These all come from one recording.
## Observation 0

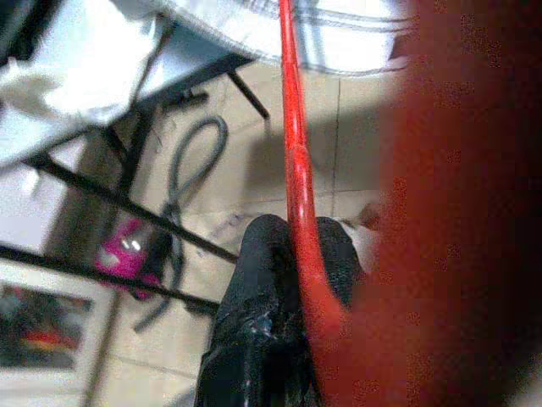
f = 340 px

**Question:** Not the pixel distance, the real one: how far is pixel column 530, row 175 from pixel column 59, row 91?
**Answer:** Around 16.7 inches, point to point.

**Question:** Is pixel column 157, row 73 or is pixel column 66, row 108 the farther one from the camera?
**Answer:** Pixel column 66, row 108, by depth.

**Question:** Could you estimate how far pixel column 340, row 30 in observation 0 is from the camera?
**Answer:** The depth is 7.7 inches.

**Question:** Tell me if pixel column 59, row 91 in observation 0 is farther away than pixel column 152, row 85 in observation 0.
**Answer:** Yes

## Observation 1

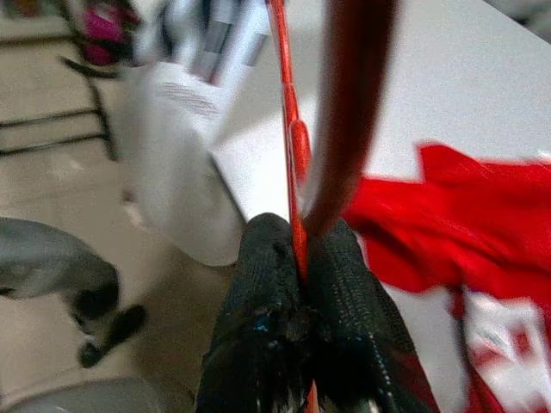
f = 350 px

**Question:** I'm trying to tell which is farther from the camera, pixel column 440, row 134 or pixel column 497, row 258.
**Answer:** Pixel column 440, row 134 is the more distant one.

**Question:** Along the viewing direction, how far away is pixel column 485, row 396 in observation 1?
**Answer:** Estimated at 8.9 inches.

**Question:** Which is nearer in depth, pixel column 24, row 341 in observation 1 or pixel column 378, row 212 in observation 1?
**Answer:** That would be pixel column 378, row 212 in observation 1.

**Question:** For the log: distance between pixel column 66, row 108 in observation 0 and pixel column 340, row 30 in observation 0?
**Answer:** Roughly 12.3 inches.

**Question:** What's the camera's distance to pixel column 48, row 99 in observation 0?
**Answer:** 14.6 inches, roughly.

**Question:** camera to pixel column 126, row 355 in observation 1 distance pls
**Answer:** Its depth is about 32.8 inches.

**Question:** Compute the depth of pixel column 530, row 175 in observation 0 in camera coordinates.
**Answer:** Pixel column 530, row 175 in observation 0 sits about 2.0 inches away.

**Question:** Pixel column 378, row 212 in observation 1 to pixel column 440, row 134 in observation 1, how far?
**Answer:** Roughly 7.9 inches.

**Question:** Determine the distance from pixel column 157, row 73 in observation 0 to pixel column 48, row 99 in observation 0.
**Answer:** Straight line: 6.3 inches.

